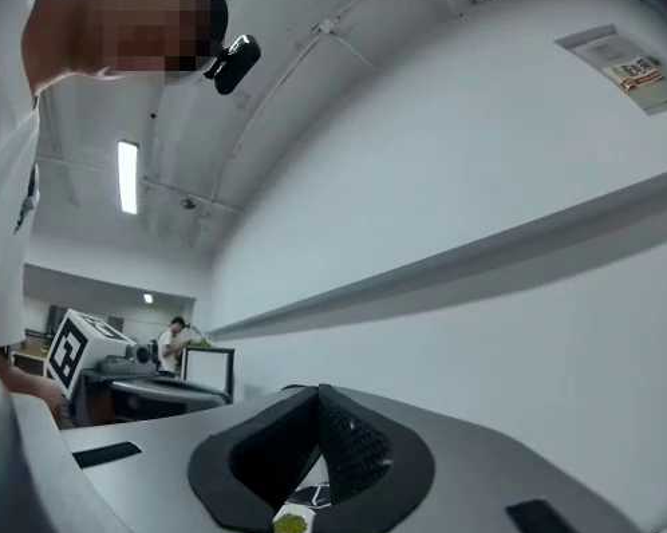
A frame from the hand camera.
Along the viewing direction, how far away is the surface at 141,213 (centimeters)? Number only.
255.8

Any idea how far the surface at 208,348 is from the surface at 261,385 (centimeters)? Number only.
60.7

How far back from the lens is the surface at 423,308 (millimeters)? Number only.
760

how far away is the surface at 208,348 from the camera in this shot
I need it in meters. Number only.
1.239

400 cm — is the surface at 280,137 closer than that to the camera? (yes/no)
Yes

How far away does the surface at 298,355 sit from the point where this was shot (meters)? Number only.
1.266

